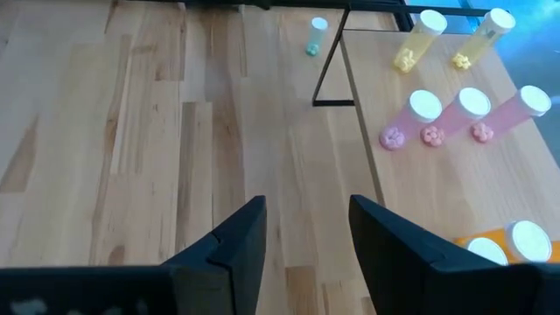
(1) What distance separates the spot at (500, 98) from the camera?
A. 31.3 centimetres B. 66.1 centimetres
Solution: A. 31.3 centimetres
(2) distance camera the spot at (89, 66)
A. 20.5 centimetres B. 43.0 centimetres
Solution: B. 43.0 centimetres
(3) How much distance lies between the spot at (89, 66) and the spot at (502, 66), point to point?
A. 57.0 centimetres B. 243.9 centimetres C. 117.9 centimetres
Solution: A. 57.0 centimetres
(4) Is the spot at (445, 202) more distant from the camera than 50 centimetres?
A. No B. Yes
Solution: A. No
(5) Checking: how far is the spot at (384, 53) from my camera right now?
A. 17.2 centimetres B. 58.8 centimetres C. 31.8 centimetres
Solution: C. 31.8 centimetres
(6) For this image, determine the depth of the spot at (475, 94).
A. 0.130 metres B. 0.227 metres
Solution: B. 0.227 metres
